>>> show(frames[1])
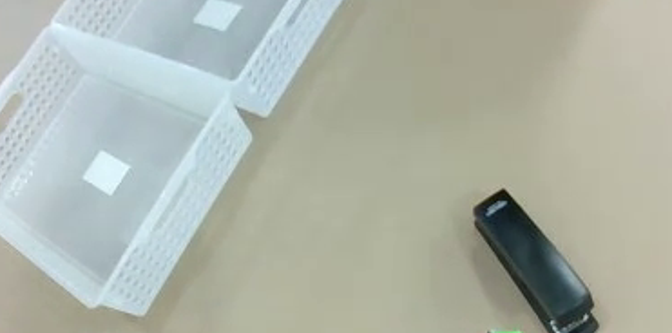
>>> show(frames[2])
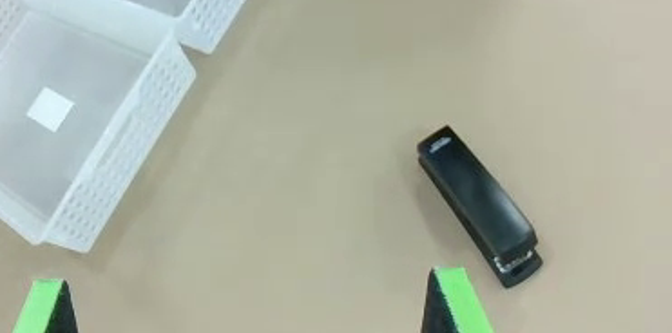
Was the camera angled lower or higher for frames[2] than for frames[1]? lower
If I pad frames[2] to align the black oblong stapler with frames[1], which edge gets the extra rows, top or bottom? top
